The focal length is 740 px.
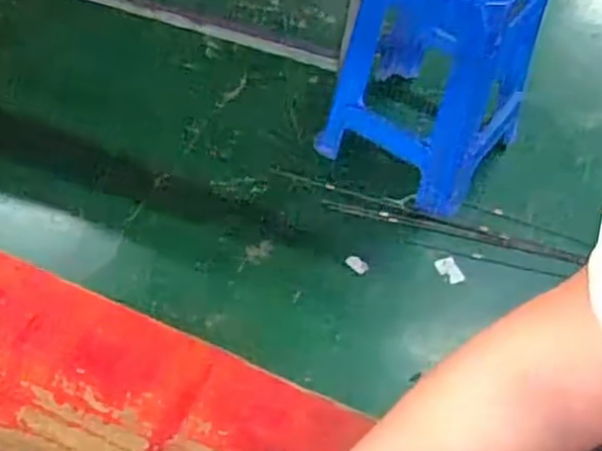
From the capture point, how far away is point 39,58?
6.746 feet

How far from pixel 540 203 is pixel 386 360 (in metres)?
0.596

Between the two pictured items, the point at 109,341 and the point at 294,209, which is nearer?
the point at 109,341

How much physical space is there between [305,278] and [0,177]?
87.1 centimetres

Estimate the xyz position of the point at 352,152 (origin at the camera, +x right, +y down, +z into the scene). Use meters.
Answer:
(0.124, -0.176, 1.826)

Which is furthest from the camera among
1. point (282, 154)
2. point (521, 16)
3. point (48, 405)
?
point (282, 154)

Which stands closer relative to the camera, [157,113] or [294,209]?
[294,209]

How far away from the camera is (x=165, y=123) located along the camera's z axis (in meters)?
2.042

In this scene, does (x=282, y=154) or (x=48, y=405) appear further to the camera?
(x=282, y=154)

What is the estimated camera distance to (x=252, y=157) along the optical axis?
1927 mm

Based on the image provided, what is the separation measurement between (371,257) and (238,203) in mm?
339

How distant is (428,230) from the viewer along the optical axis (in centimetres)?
180.0

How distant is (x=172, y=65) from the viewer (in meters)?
2.037

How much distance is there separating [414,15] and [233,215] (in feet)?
1.974

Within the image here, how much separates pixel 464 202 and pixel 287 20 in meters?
0.791

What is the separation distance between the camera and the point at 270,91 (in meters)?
2.006

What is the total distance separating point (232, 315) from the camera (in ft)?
5.380

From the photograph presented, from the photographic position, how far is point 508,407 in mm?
417

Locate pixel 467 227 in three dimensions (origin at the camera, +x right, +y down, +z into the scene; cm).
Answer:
(39.7, 0.7, 182.1)

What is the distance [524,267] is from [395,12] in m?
0.660

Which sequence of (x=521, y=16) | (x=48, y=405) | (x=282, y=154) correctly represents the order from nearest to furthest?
(x=48, y=405), (x=521, y=16), (x=282, y=154)

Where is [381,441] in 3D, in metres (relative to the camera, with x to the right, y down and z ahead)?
(0.051, 0.138, 0.476)

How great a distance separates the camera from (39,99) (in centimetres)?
205.2
